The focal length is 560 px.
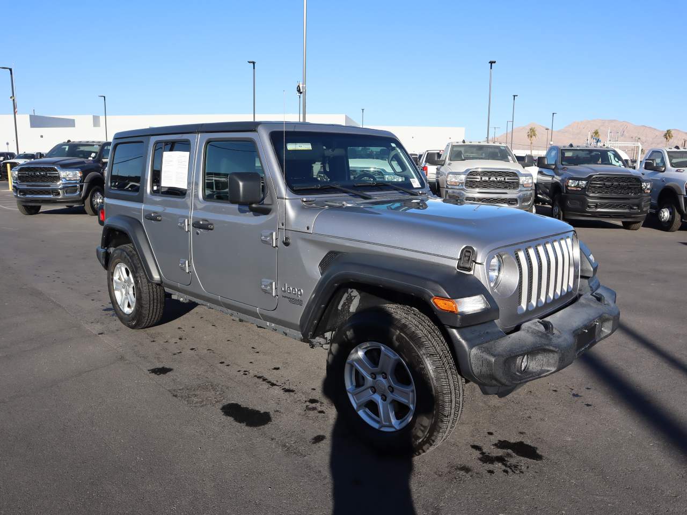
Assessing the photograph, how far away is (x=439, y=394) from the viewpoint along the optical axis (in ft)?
9.89

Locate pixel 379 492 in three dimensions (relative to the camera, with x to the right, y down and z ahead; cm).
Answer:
(19, 125, 299)

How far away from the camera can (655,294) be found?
728cm

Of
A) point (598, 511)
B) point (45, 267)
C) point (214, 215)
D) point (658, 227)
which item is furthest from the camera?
point (658, 227)

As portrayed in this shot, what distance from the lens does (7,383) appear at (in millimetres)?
4406

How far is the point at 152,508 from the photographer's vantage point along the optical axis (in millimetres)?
2857

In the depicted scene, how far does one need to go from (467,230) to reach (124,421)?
8.47 ft

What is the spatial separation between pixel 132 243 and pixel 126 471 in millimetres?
2861

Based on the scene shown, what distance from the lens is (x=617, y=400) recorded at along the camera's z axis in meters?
4.13

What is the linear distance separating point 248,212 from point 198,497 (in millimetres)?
1998

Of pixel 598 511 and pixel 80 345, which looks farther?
pixel 80 345

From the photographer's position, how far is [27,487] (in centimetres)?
303

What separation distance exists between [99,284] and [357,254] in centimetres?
567

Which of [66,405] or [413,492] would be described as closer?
[413,492]

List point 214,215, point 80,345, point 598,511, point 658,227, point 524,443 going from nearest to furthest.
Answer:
1. point 598,511
2. point 524,443
3. point 214,215
4. point 80,345
5. point 658,227

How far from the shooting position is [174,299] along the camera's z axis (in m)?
6.94

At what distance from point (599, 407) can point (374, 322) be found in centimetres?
195

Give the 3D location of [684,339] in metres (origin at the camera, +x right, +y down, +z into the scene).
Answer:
(3.30, 0.80, 5.46)

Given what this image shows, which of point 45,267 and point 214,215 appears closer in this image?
point 214,215

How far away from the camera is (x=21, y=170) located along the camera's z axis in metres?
15.9

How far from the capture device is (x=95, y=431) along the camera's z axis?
3652 millimetres

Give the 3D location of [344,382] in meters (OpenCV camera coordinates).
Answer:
(0.00, 0.77, 3.48)

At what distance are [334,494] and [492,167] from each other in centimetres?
1034
